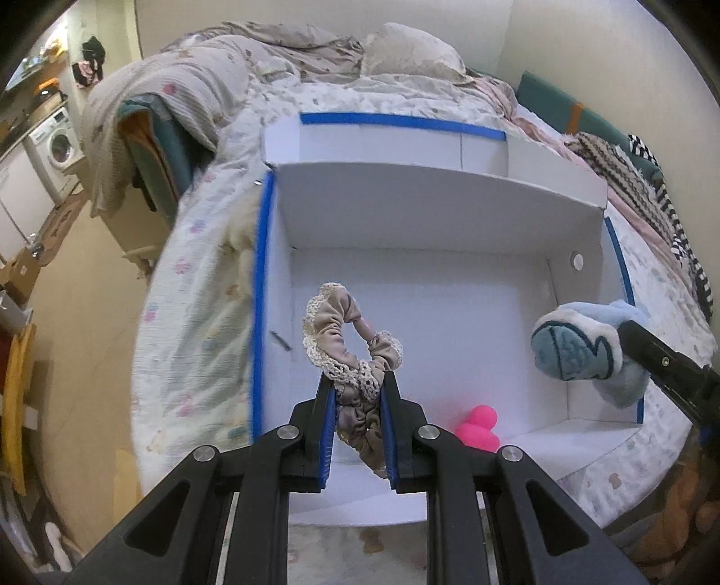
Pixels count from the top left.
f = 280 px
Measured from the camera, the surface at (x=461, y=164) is 37.2 cm away.
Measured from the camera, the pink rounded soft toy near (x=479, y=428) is 21.4 cm away.
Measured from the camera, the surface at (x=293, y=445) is 7.3 cm away.
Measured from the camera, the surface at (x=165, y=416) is 22.2 cm away.
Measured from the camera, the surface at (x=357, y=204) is 21.7 cm away.
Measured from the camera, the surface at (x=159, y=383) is 23.9 cm away.
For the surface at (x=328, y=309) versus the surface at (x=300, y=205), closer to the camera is the surface at (x=328, y=309).
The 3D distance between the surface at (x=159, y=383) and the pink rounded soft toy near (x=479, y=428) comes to 32.8 cm.
